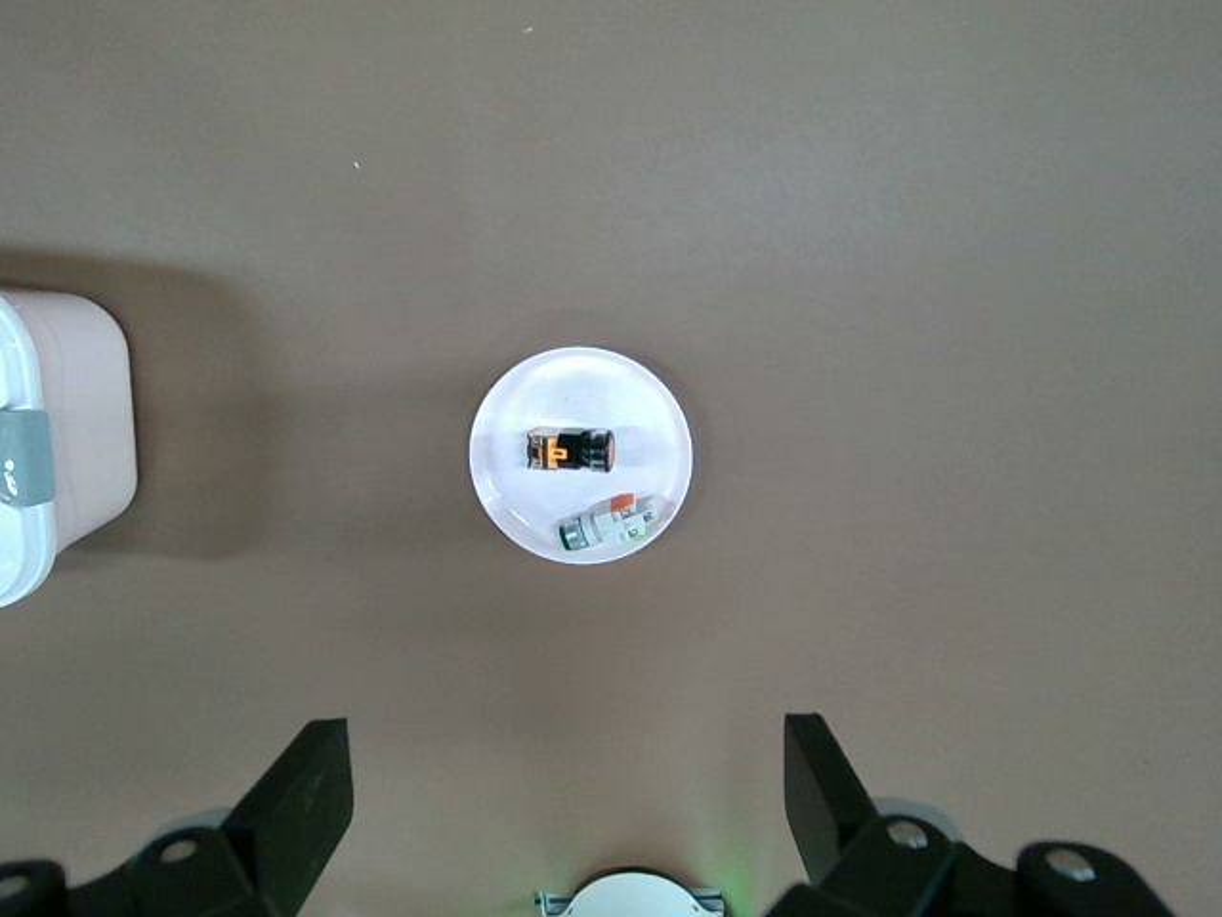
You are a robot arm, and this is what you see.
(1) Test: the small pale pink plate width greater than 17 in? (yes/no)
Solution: No
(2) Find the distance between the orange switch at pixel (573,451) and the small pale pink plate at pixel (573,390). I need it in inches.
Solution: 2.2 in
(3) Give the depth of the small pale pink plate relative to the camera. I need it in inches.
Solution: 24.1 in
